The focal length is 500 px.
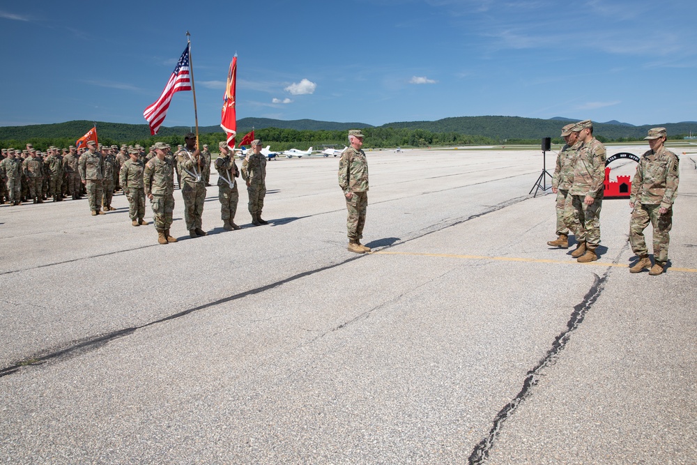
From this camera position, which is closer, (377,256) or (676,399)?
(676,399)

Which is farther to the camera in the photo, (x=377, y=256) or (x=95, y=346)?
(x=377, y=256)

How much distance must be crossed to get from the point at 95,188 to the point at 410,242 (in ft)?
31.3

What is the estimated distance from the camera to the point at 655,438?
3.06 meters

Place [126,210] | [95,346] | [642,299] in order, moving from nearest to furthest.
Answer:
1. [95,346]
2. [642,299]
3. [126,210]

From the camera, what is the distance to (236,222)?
12.3 meters

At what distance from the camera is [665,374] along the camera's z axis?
12.7 ft

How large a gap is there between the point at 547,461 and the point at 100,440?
2706 mm

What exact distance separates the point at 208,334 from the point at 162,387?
3.49 ft

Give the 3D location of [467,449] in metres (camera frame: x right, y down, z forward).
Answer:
(0.71, 1.29, 3.00)

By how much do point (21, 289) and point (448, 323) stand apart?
17.9 ft

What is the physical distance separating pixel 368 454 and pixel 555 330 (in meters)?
2.63

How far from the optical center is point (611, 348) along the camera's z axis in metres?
4.38

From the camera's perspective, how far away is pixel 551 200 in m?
15.2

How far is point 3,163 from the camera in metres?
17.2

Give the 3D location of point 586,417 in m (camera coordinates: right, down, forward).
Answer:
(1.56, 1.21, 3.30)

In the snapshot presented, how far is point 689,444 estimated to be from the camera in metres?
3.01

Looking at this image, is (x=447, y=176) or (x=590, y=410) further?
(x=447, y=176)

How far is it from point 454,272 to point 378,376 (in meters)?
3.42

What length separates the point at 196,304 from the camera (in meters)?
5.80

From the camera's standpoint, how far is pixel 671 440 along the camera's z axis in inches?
120

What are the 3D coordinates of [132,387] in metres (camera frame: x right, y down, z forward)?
(-1.64, 1.17, 3.81)

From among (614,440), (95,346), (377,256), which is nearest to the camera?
(614,440)
